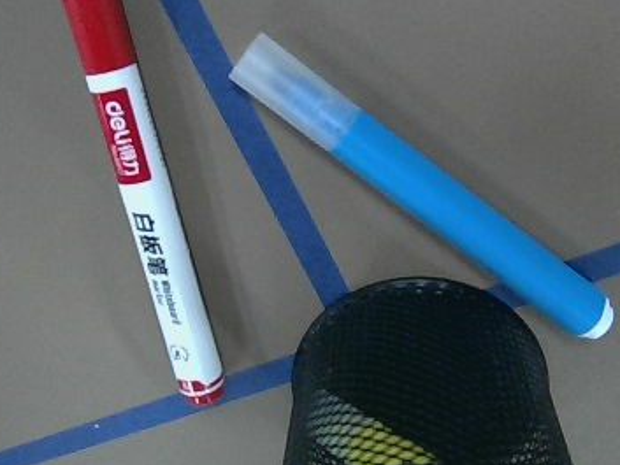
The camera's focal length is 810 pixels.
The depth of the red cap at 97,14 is 22 cm.
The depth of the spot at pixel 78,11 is 22 cm.
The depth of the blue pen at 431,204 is 23 cm.
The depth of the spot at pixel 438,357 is 22 cm.
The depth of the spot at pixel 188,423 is 29 cm.
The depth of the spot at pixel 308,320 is 26 cm.
